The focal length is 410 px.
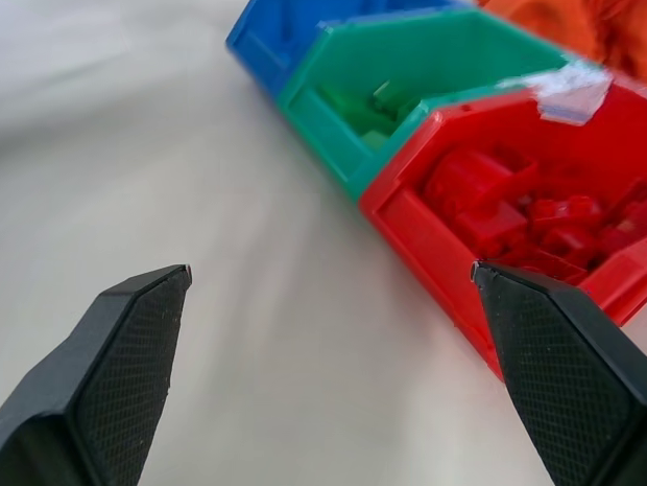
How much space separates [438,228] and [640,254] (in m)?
0.082

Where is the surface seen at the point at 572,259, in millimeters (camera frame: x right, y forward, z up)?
(127, 212, -9)

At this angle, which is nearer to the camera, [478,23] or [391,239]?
[391,239]

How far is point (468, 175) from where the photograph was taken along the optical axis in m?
0.217

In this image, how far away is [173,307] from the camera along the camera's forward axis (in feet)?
0.298

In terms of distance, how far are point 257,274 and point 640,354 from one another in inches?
7.56

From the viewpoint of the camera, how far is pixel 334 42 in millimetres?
279

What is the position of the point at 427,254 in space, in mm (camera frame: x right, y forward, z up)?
(53, 213, -6)

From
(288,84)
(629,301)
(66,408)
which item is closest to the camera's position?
(66,408)

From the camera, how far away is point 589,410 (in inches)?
2.50

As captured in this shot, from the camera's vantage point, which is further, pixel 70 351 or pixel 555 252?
pixel 555 252

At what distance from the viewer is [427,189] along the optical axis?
230 mm

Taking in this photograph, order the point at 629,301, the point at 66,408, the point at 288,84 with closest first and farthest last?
the point at 66,408 < the point at 629,301 < the point at 288,84

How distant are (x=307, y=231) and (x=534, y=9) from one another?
1.050 ft

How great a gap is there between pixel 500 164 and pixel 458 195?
45mm

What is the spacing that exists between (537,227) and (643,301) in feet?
0.185

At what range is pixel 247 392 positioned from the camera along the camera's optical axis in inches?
7.26

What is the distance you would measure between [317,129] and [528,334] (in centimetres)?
22.3

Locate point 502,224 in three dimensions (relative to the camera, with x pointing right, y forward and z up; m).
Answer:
(0.092, 0.212, 0.010)

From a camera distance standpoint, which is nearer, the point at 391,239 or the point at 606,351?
the point at 606,351

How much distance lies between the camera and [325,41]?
27.7 cm

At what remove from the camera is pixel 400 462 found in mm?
167

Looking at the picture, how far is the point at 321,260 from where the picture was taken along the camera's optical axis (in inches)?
9.47
